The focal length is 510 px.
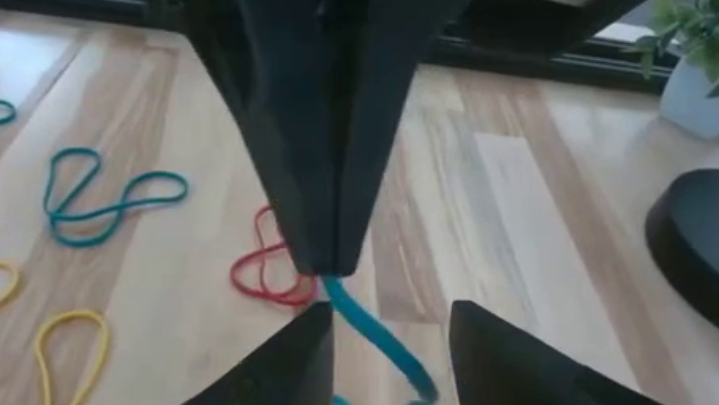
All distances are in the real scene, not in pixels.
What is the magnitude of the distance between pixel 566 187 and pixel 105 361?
313 millimetres

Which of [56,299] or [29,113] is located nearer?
[56,299]

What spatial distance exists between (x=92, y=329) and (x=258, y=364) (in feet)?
0.62

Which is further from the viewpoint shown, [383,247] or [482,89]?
[482,89]

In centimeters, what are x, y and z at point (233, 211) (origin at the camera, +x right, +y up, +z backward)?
(-7.4, -0.5, -29.9)

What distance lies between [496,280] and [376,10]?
0.22m

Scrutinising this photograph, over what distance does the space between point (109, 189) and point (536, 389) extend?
284 mm

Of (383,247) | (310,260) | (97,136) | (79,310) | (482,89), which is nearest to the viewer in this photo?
(310,260)

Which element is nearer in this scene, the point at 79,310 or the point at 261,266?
the point at 79,310

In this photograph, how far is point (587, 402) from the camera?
0.06m

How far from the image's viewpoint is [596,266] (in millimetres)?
315

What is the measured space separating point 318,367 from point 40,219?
25.1 cm

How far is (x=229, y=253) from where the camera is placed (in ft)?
0.90

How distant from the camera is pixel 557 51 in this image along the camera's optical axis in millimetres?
171

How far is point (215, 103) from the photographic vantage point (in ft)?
1.24

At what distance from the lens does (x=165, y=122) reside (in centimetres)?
35.0

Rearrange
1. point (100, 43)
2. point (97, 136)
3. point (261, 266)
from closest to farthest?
point (261, 266) → point (97, 136) → point (100, 43)

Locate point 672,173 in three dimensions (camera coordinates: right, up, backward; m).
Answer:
(0.247, 0.023, -0.413)

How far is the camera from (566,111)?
1.506ft

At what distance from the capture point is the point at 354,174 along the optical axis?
0.10 meters

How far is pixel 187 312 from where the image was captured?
0.24m

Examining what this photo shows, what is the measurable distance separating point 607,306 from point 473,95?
0.736 feet

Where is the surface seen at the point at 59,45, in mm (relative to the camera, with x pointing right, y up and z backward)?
(-235, 123, -401)
